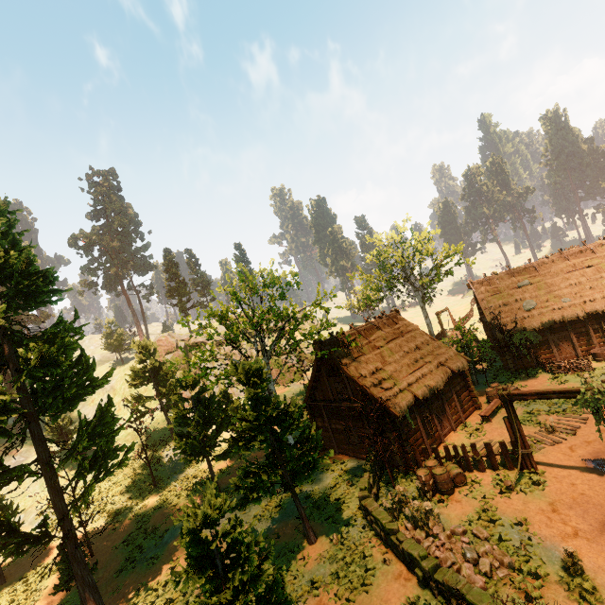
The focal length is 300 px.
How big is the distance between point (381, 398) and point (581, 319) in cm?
1851

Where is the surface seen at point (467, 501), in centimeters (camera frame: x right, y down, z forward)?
(702, 847, 1288)

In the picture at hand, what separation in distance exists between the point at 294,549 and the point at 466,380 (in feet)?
48.2

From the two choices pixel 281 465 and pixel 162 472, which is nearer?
pixel 281 465

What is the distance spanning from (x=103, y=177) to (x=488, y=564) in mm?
84920

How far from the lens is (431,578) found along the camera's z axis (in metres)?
9.48

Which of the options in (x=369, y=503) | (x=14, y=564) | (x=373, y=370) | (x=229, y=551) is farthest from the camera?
(x=14, y=564)

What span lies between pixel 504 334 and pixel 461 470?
1421 centimetres

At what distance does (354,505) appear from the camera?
49.6ft

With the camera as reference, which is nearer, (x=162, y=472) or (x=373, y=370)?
(x=373, y=370)

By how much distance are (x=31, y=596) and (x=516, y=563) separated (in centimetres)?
2636

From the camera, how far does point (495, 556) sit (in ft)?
32.5

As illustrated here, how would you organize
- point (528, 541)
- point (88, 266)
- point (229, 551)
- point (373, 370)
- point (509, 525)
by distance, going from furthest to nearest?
1. point (88, 266)
2. point (373, 370)
3. point (509, 525)
4. point (528, 541)
5. point (229, 551)

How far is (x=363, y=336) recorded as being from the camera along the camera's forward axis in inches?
827

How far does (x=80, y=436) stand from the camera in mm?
16500

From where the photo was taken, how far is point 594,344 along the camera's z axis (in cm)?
2281

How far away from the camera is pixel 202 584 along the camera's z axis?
7.94m

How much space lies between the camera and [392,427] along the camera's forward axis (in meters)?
16.2

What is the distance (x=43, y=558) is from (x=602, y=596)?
1238 inches

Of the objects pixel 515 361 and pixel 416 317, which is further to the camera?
pixel 416 317

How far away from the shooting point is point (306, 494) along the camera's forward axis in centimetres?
1738

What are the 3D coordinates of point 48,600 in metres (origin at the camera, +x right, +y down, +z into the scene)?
(-14.78, 17.36, 17.61)

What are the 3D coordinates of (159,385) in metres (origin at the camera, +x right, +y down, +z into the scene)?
(-15.18, 8.77, 32.06)
